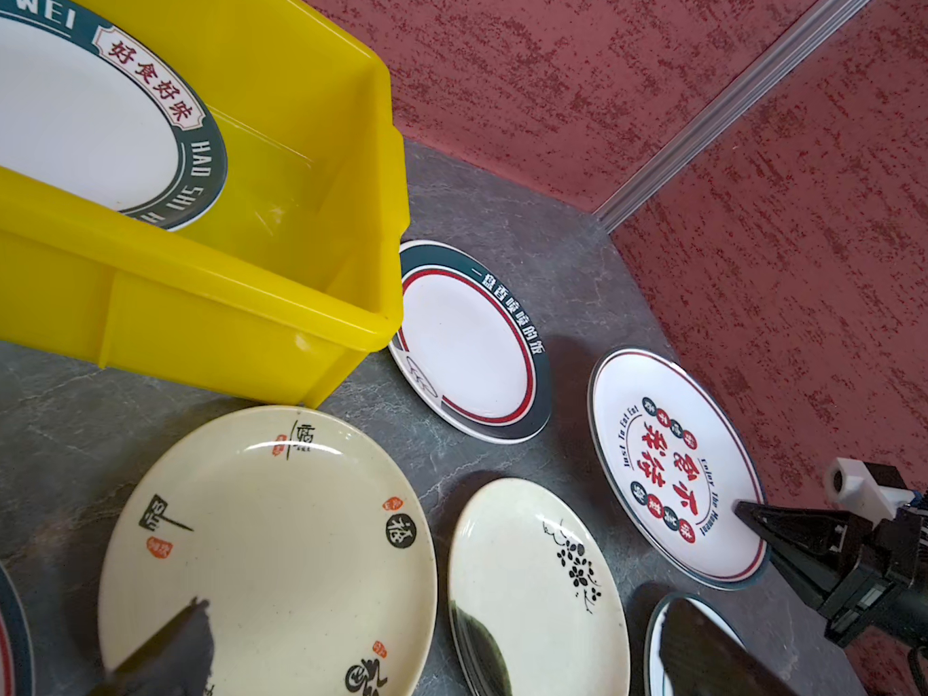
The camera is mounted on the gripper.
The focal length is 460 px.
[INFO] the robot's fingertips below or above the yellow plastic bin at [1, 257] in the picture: below
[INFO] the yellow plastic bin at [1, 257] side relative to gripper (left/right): left
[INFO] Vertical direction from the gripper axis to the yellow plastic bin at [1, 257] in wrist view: up
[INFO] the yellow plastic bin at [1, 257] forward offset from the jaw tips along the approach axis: 10.2 cm
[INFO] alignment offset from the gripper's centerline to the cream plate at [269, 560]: left: 7.8 cm / down: 8.9 cm
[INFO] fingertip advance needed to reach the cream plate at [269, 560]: 9.6 cm
